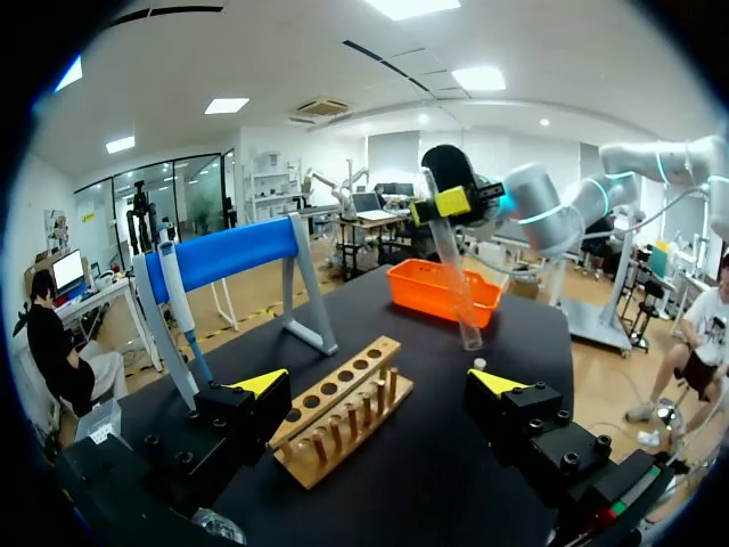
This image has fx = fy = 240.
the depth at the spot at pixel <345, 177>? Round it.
555 cm
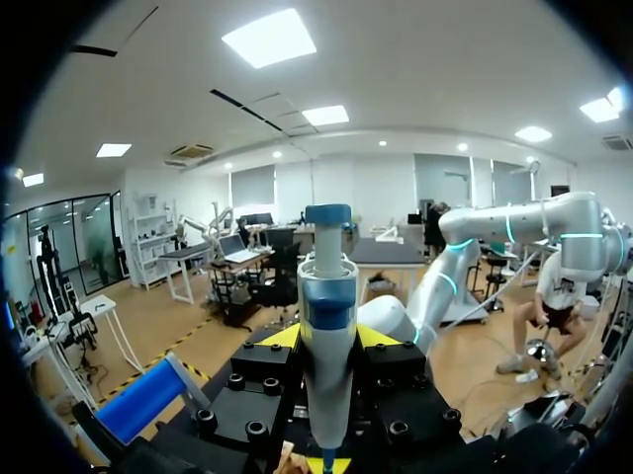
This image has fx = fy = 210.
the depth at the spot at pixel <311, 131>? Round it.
343 cm
